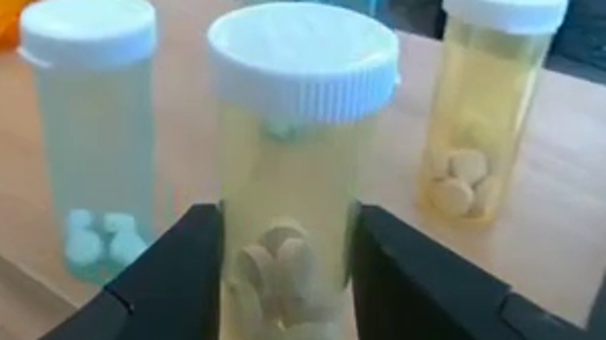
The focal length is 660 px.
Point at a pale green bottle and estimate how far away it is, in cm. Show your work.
Location: (90, 135)
Edge pixels: (43, 138), (155, 138)
Span in the image = 155 - 43 = 112 px
Actual span ≈ 2.4 cm
Distance = focal length · actual span / span in the image = 660 · 2.4 / 112 = 14.1 cm
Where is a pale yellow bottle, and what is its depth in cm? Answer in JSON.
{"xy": [289, 216], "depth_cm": 10.1}
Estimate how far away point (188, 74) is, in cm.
24.2
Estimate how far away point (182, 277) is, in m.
0.076
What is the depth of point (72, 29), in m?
0.126
